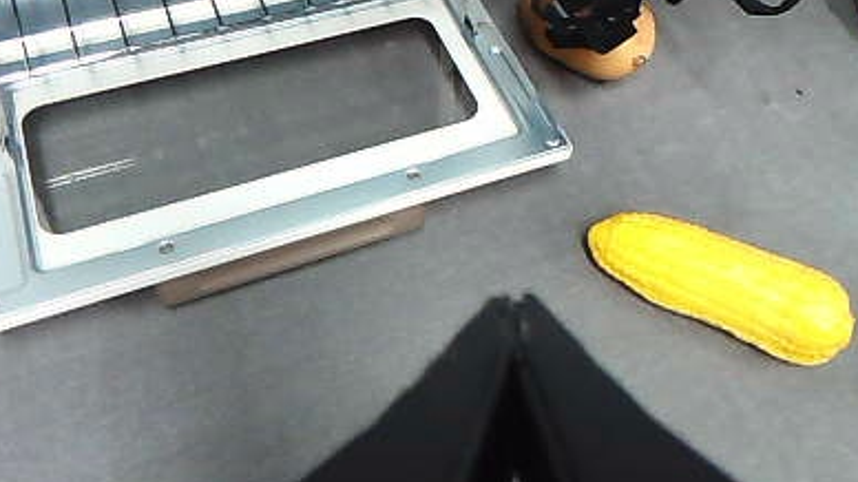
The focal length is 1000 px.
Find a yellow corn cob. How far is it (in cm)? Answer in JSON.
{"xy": [783, 306], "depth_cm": 47.9}
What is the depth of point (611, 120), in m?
0.597
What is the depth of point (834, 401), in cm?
49.5
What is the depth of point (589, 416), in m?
0.095
